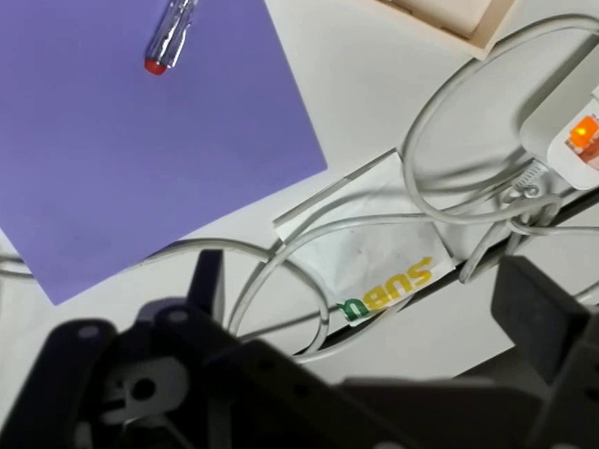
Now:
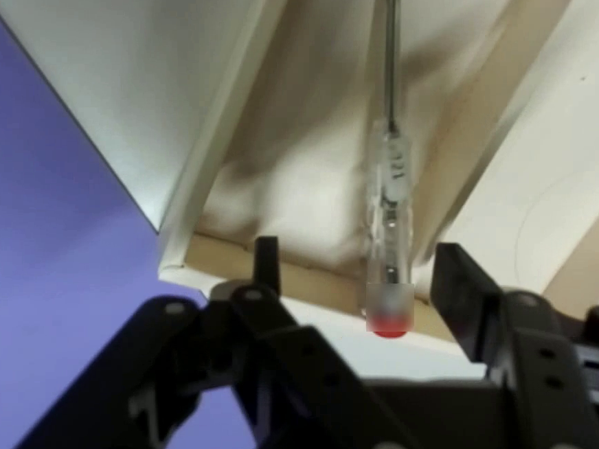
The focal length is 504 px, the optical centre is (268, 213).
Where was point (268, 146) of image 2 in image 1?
out of view
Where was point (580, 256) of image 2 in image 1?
[485, 13]
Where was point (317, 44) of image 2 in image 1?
out of view
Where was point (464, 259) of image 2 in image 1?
on the gripper
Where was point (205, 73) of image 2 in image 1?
out of view
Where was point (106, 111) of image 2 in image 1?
out of view
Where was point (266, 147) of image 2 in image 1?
out of view
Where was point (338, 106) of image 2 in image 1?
out of view
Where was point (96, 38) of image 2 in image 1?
out of view
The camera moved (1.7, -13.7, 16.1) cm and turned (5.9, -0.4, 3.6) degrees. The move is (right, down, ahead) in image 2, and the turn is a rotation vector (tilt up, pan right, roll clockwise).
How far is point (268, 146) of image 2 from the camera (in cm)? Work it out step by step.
In image 1: out of view, so can't triangulate
Depth by eye ≈ 17.3 cm
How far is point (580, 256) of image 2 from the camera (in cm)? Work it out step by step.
In image 1: (485, 13)
Lens distortion: small
With the camera's turn undone = (485, 13) rotated by (-5.9, 0.4, -3.6) degrees = (470, 58)
Disparity in y = 58 - 256 = -198 px
Pixels from centre = 58 - 213 = -155 px
Depth = (focal length × move down - pixels from centre × move ahead) / disparity = (504 × (-13.7) - (-155) × 16.1) / (-198) = (-6904.8 - (-2495.5)) / (-198) = -4409.3 / (-198) = 22.3 cm
